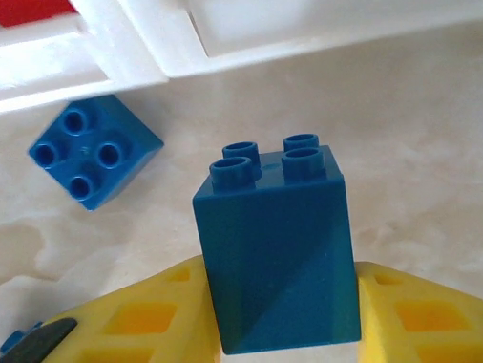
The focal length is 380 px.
The estimated width of the blue lego at (95, 147) is 3.3cm.
The range from the camera to the blue lego at (95, 147) is 13.1cm.
